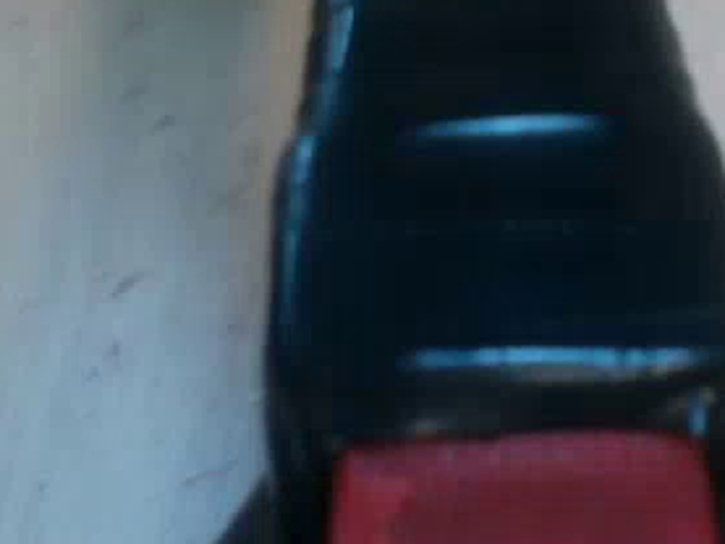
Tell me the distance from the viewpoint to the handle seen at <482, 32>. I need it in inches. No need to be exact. 4 inches
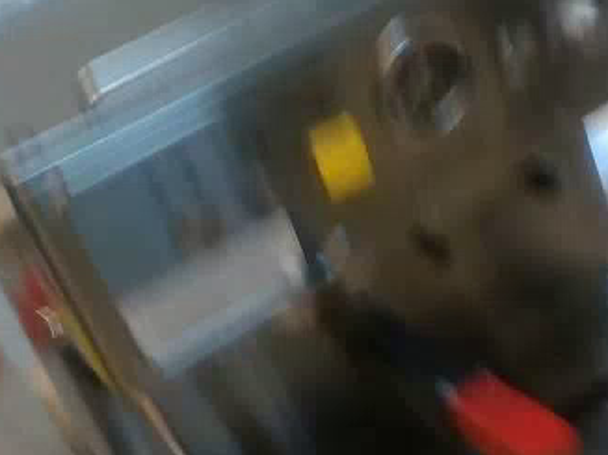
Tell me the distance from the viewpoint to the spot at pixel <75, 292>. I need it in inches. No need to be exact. 15 inches
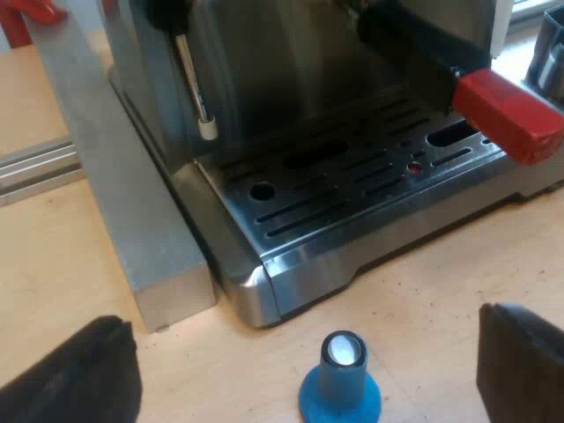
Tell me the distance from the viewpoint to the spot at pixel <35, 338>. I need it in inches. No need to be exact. 15 inches
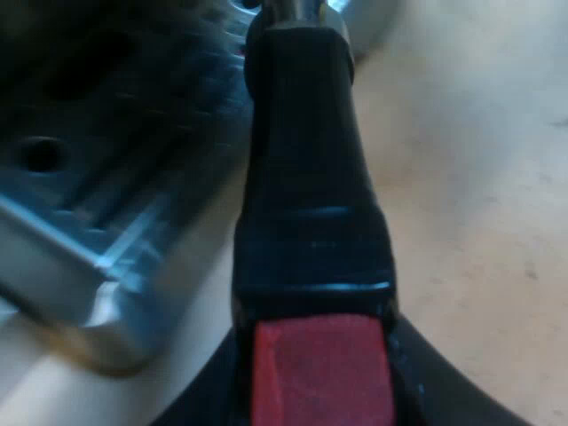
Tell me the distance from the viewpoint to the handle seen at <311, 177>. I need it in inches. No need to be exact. 4 inches
